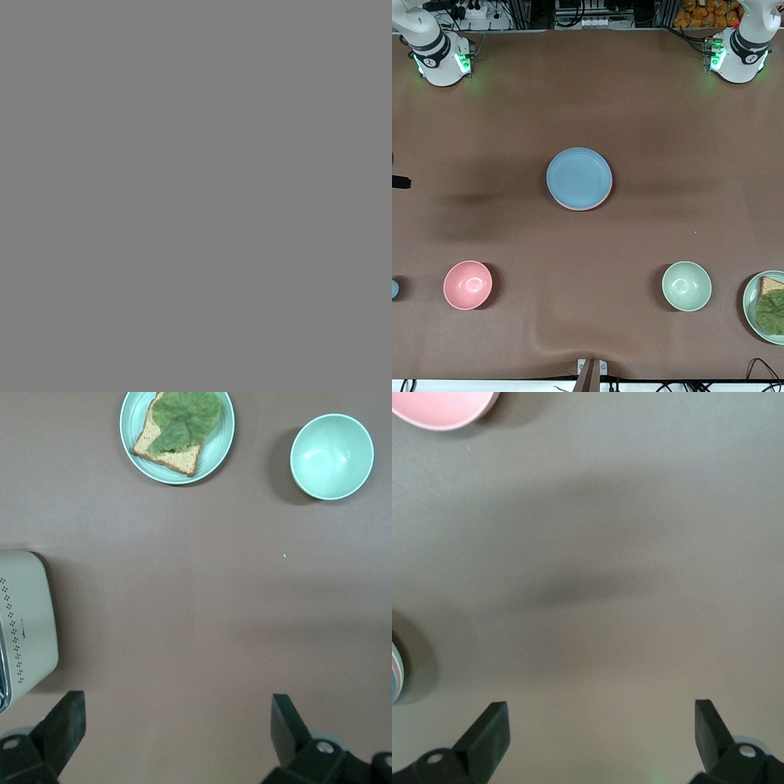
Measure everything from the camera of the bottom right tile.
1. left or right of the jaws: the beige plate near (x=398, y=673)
left
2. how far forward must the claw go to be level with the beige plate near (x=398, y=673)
about 11.2in
